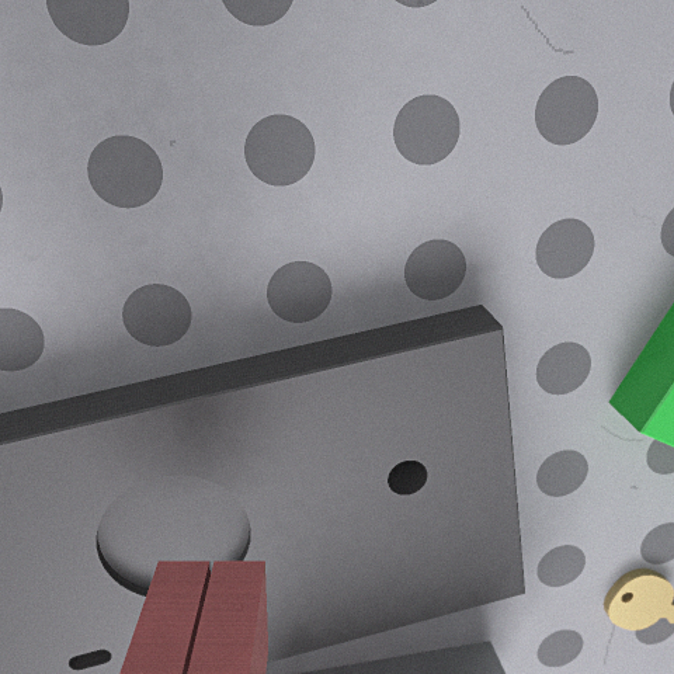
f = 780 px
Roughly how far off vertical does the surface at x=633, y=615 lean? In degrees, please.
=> 90 deg
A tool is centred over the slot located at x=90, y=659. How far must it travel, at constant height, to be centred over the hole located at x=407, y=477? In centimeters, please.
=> 9 cm
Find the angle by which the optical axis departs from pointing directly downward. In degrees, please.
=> 25 deg
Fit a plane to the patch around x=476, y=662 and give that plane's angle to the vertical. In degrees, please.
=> 0 deg
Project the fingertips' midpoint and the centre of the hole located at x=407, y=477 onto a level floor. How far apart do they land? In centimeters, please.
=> 5 cm
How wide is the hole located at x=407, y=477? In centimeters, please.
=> 1 cm
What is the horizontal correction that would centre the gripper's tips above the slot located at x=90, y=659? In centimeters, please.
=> 5 cm
